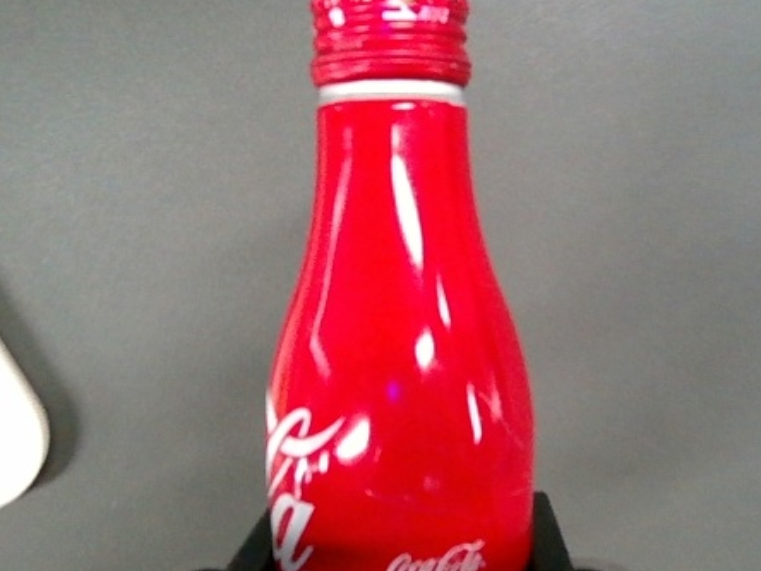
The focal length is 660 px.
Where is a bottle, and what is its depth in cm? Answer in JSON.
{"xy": [400, 407], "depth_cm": 10.5}
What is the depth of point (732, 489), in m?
0.33
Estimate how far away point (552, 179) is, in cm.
28.6
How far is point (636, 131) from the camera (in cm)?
28.5
